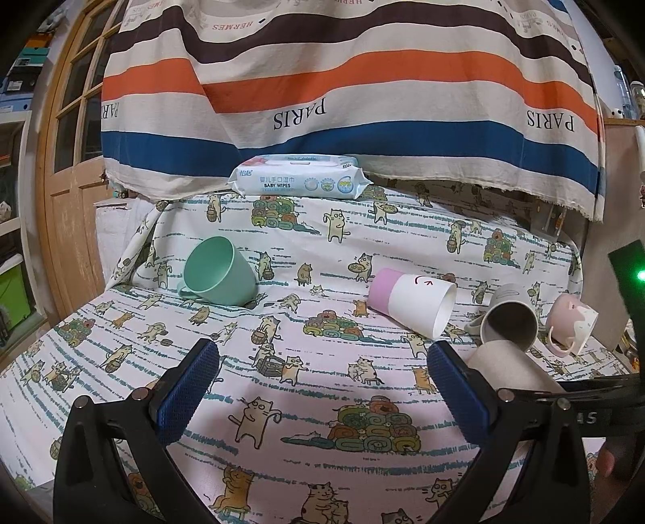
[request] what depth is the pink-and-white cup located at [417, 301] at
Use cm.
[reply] 28.4 centimetres
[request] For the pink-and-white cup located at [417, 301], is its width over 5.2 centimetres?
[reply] yes
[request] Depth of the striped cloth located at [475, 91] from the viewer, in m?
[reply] 0.267 metres
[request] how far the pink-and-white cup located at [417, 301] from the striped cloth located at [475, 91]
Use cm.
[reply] 35.6 centimetres
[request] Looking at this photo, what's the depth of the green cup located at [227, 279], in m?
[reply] 0.309 metres
